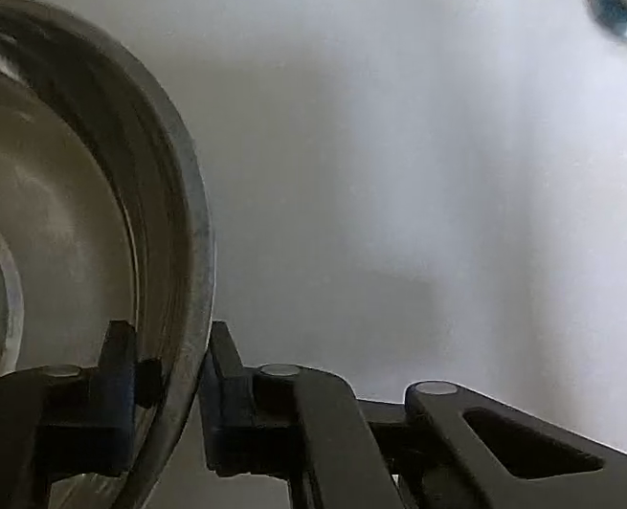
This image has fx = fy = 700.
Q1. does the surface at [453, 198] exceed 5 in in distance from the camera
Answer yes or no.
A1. Yes.

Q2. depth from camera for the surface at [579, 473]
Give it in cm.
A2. Depth: 7.3 cm.

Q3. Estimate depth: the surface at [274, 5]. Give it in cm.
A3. Estimated at 23.8 cm.

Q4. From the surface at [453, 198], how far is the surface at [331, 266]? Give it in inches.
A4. 1.6 in or so.

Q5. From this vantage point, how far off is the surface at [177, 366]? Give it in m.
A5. The depth is 0.119 m.

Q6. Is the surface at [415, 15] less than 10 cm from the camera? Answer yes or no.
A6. No.

